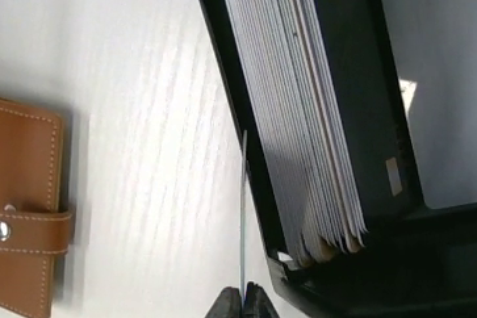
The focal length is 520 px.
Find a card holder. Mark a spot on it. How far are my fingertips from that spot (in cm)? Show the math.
Where the fingertips would meet: at (244, 297), depth ≈ 14.9 cm
Card holder: at (4, 233), depth ≈ 23.4 cm
Ahead = object depth - fingertip depth = 23.4 - 14.9 = 8.5 cm
Right of the fingertips ≈ -11.2 cm
Down from the fingertips ≈ -1.8 cm
Straight-line distance = √(ahead² + right² + down²) = √(8.5² + (-11.2)² + (-1.8)²) = 14.2 cm
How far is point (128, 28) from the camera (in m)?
0.21
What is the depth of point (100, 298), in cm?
25.4
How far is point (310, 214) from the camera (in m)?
0.15
